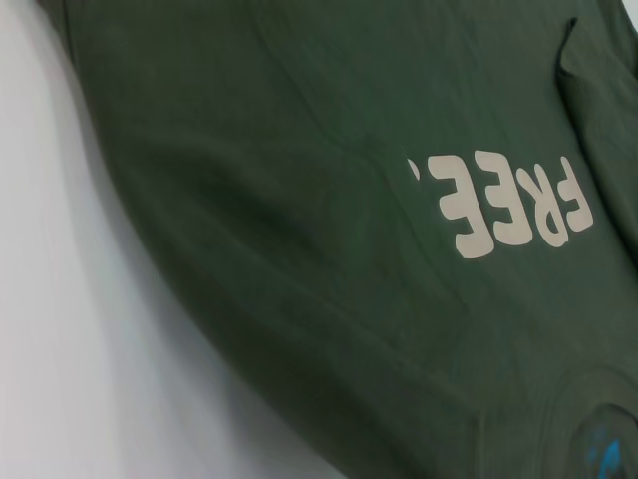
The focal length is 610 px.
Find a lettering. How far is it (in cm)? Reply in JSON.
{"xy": [517, 204], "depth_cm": 33.2}
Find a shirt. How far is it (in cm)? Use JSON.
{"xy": [300, 200], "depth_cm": 22.4}
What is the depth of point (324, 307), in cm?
21.6
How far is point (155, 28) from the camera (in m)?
0.207
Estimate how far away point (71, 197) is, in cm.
18.0
